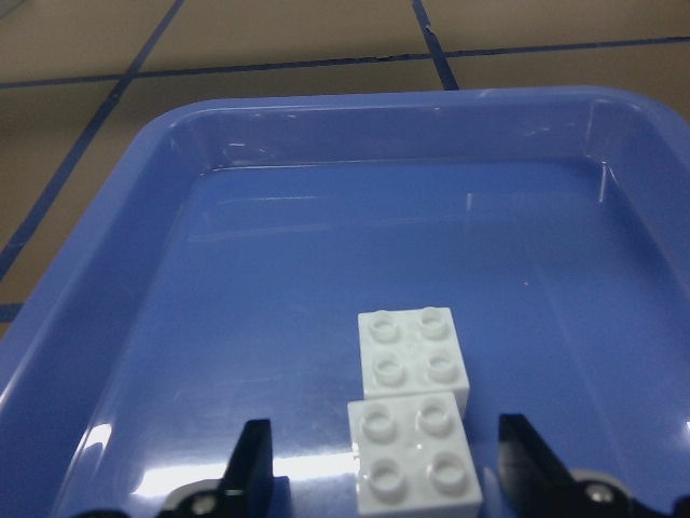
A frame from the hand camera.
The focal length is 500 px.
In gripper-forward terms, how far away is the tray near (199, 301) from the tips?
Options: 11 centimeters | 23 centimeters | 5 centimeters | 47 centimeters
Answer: 5 centimeters
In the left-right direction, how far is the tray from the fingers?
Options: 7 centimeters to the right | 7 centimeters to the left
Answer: 7 centimeters to the left
